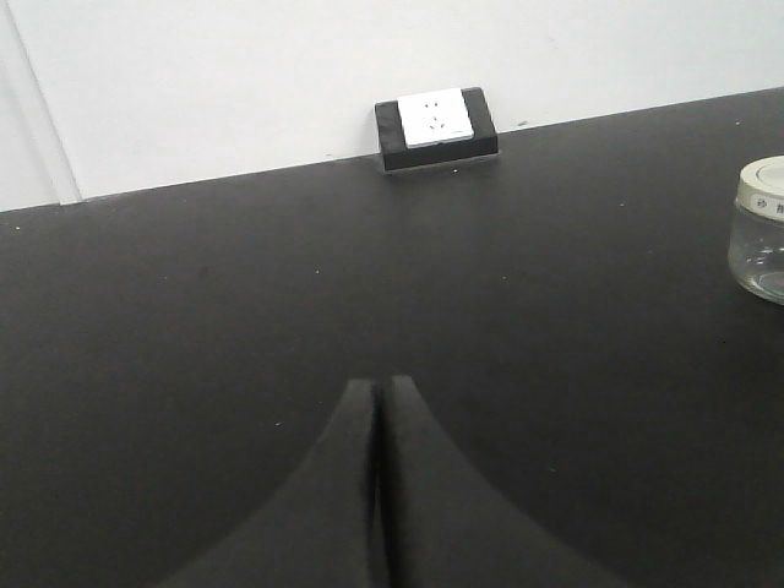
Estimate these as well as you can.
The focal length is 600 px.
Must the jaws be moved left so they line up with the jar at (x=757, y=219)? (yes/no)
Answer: no
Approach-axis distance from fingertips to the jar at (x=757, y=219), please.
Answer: 25.7 cm
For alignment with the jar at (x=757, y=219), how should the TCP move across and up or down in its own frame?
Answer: right 23.9 cm / down 4.1 cm
